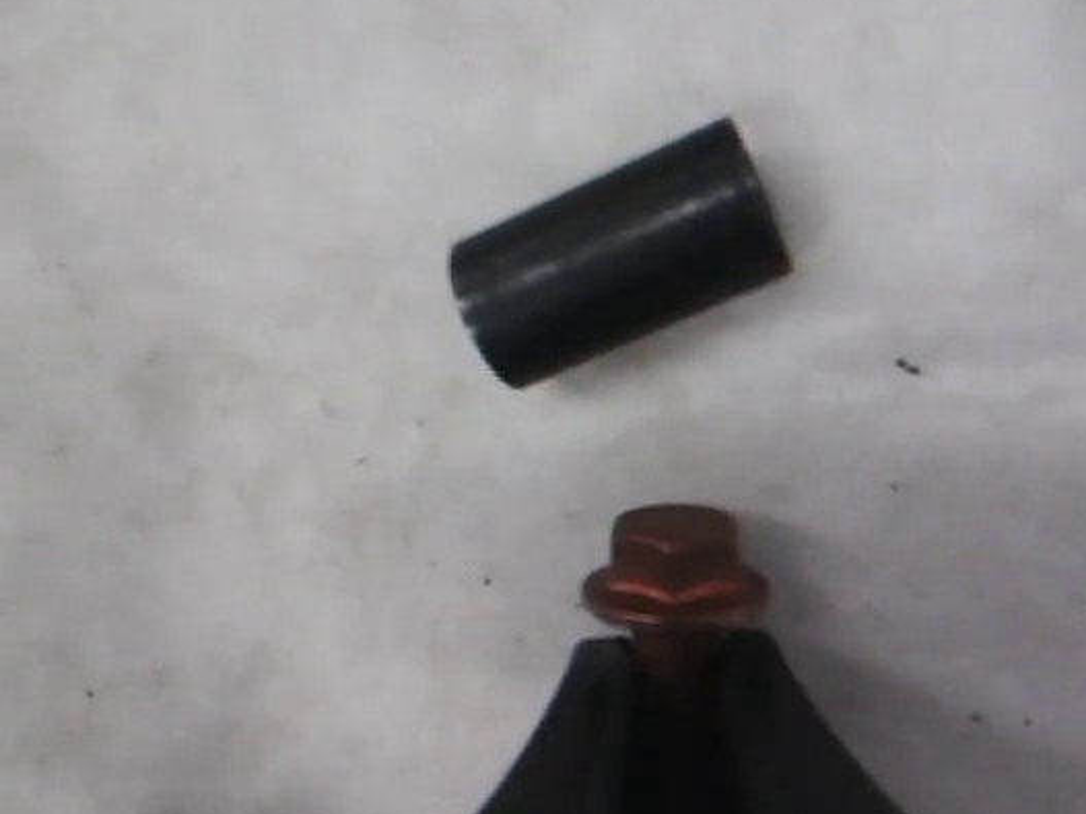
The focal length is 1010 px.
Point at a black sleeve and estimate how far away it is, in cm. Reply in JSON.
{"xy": [619, 250], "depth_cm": 10.6}
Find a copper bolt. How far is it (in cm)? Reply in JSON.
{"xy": [674, 571], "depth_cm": 10.9}
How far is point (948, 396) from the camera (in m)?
0.113
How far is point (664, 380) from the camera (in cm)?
11.9
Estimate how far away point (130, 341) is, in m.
0.123
